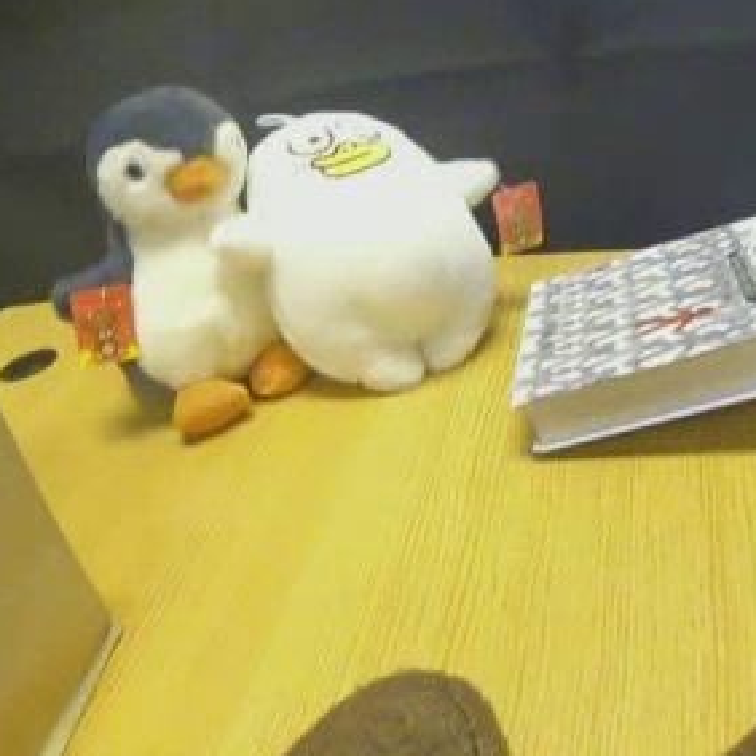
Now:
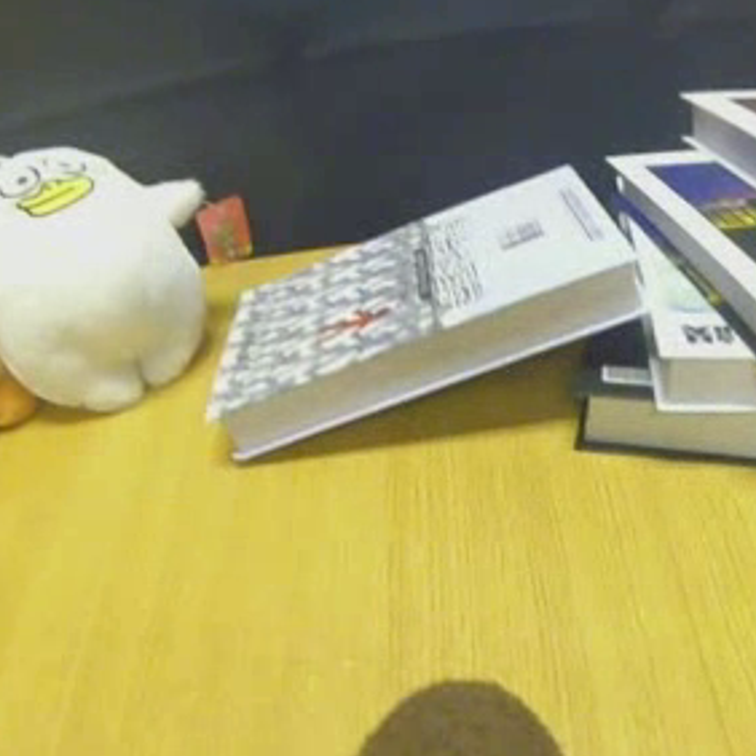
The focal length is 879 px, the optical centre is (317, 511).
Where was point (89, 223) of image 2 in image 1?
[383, 191]
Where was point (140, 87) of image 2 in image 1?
[418, 68]
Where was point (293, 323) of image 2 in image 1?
[599, 315]
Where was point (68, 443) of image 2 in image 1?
[340, 420]
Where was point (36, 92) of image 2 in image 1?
[309, 64]
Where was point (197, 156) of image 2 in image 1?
[482, 141]
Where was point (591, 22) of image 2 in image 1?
out of view
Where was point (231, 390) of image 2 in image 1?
[538, 377]
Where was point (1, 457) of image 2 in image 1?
[264, 427]
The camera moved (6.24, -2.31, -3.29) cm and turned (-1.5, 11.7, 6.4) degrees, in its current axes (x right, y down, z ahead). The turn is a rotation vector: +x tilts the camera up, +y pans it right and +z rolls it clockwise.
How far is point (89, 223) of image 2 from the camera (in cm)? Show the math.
In image 1: (383, 191)
Lens distortion: too large to triangulate
Estimated depth ≈ 51.8 cm
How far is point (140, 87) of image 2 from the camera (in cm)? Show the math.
In image 1: (418, 68)
Lens distortion: too large to triangulate
Estimated depth ≈ 72.5 cm
